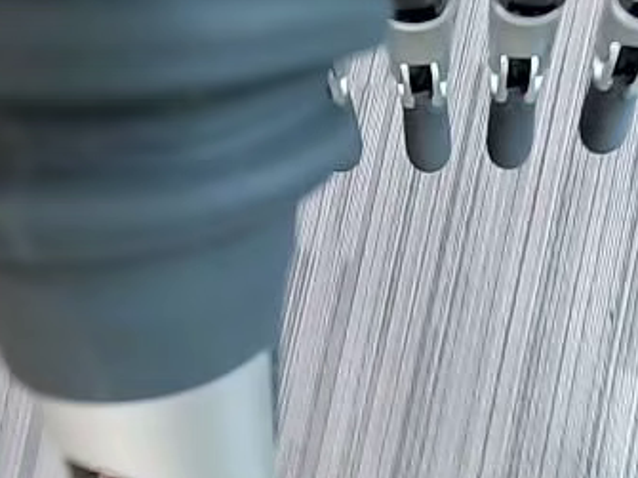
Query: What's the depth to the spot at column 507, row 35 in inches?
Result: It's 5.1 inches away.
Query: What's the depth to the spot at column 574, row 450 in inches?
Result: It's 21.8 inches away.
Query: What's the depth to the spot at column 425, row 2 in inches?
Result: It's 4.0 inches away.
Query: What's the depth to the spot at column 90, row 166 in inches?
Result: It's 1.7 inches away.
